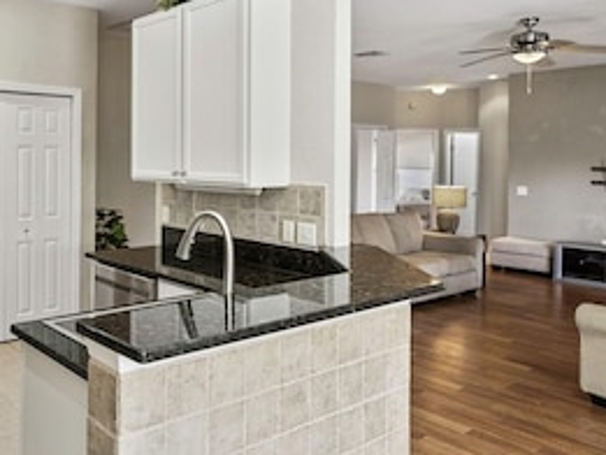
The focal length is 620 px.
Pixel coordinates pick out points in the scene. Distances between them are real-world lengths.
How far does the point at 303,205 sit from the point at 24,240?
2.45m

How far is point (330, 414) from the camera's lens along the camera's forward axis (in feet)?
6.91

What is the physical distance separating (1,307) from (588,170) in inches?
289

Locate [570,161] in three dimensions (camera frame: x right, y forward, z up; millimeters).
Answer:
(3161, 9025, 897)

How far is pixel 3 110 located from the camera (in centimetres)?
419

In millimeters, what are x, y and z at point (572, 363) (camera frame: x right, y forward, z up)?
(1808, 5283, -944)

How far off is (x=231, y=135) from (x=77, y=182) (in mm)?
2166

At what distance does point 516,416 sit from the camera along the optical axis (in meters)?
4.14

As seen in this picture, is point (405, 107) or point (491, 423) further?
point (405, 107)

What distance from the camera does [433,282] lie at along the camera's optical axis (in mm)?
2454

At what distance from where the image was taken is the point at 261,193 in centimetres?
337

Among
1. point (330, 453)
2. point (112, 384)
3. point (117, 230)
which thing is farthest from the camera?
point (117, 230)

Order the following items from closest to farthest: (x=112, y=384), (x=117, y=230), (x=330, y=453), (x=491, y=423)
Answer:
(x=112, y=384), (x=330, y=453), (x=491, y=423), (x=117, y=230)

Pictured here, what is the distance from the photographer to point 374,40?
6.47 metres

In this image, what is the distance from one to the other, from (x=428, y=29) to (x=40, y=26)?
11.6ft

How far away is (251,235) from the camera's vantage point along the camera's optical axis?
3.46 meters

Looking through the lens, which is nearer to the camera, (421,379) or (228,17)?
(228,17)

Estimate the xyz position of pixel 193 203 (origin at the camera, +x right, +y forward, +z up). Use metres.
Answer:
(-0.69, 3.76, 0.15)

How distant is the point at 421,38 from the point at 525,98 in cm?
320

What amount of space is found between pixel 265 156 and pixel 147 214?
2927mm

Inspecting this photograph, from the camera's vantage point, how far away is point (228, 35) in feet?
9.94

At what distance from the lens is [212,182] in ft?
10.5
